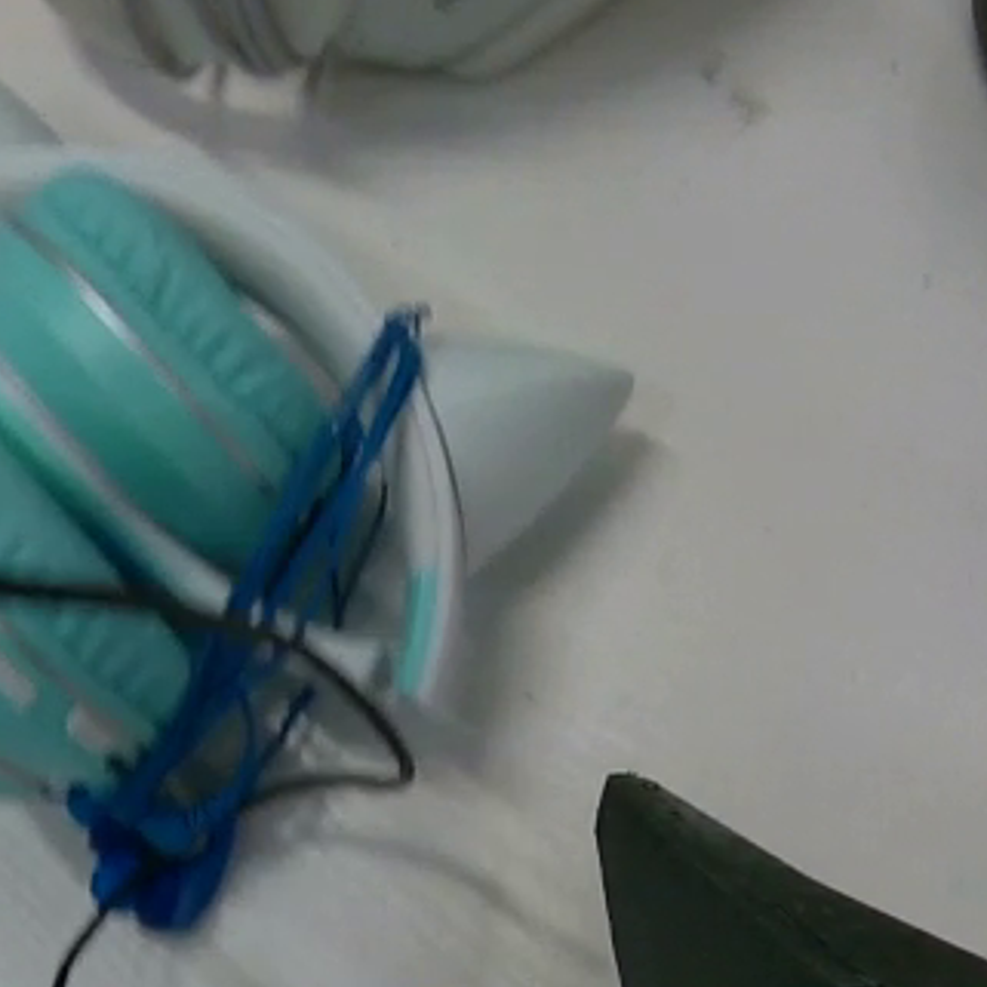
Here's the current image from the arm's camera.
Question: Where would you grab the teal cat-ear headphones at (109, 425), its right or left side, to pull it in toward the middle of the image?
Answer: right

Question: Which side should I shove the earcup at (93, 296) from, right or left, so it slides out of the frame across the closer side edge?
Answer: right

